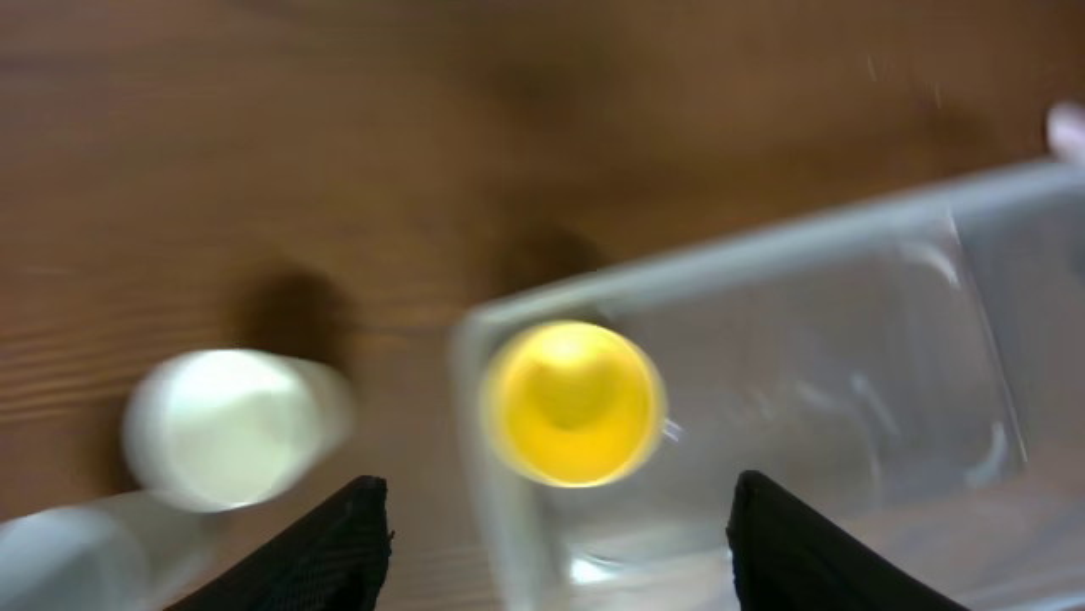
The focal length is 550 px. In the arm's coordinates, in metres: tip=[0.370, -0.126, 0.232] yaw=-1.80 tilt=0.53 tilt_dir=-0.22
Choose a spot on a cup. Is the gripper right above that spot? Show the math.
Cup: pixel (239, 413)
Going straight down, the gripper lands at: (546, 389)
Error right in the picture ≈ -0.150 m
Error up in the picture ≈ -0.007 m
Picture right, in the arm's axes = (cos(yaw), sin(yaw)) = (cos(-1.80), sin(-1.80)) = (-0.227, -0.974)
Picture up, in the arm's axes = (-sin(yaw), cos(yaw)) = (0.974, -0.227)
Move = error right · picture right + error up · picture up = -0.150 · (-0.227, -0.974) + (-0.007) · (0.974, -0.227) = (0.027, 0.148) m
Goal = tip + move = (0.370, -0.126) + (0.027, 0.148) = (0.397, 0.022) m
Distance to move = √(0.027² + 0.148²) = 0.150 m
Lined up (within 0.02 m)? 0.150 ≥ 0.02, so no
